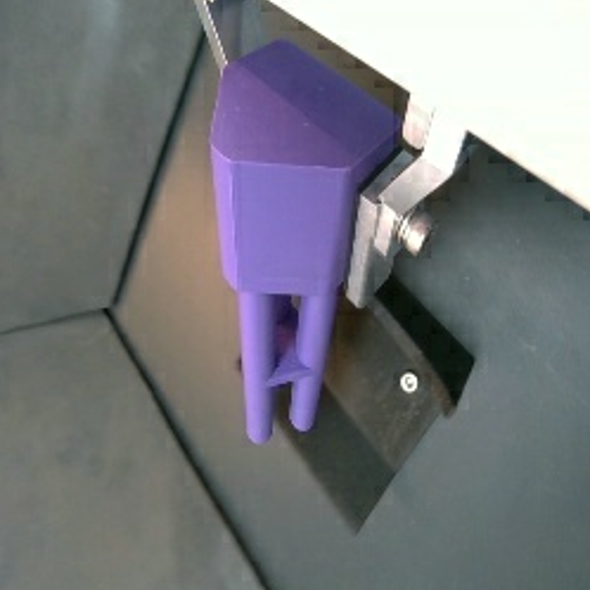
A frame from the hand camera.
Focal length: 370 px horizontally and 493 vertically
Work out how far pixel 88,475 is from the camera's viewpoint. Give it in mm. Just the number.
348

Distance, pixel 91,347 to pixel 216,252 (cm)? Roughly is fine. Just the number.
18

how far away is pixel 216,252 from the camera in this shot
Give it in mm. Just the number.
325

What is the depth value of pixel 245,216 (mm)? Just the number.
116

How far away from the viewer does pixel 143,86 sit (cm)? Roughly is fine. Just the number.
32

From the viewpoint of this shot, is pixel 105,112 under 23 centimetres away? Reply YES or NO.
NO

